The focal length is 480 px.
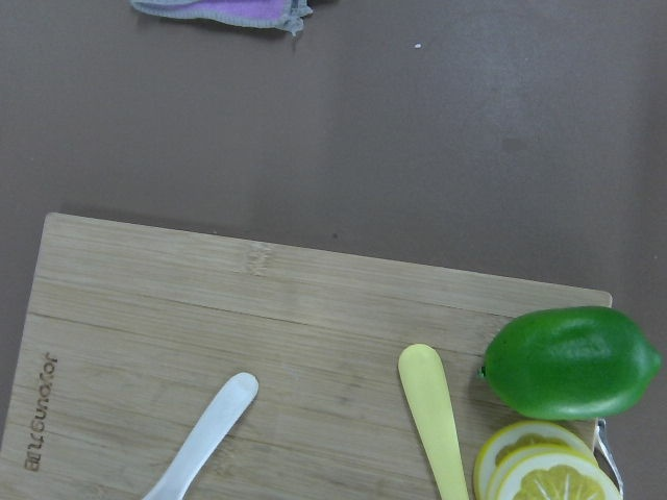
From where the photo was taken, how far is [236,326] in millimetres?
275

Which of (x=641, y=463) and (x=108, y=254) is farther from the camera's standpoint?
(x=108, y=254)

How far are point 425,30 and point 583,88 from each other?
0.308ft

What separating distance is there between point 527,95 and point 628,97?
5.2cm

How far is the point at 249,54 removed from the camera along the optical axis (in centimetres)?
30.2

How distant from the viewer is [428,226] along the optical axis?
0.892ft

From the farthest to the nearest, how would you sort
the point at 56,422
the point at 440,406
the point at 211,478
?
the point at 56,422
the point at 211,478
the point at 440,406

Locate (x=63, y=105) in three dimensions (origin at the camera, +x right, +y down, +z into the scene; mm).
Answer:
(-183, -96, 324)

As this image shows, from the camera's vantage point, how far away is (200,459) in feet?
0.836

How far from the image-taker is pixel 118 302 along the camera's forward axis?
0.950 ft

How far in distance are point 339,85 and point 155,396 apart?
21.3 centimetres

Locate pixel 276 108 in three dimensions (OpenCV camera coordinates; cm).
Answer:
(-3.6, -8.6, 29.5)

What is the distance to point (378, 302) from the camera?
26.1cm

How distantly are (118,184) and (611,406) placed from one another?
0.297 m

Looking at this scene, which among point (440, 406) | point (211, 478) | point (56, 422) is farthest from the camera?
point (56, 422)

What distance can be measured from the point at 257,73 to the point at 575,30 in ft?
0.608

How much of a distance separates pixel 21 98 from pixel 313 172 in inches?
8.51

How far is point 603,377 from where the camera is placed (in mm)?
195

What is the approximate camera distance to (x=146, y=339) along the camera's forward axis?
28.4cm

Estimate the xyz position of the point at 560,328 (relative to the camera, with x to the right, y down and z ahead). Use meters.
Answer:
(0.095, 0.034, 0.202)

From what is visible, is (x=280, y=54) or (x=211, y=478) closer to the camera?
(x=211, y=478)

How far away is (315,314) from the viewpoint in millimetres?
267

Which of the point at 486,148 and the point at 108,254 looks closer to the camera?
the point at 486,148
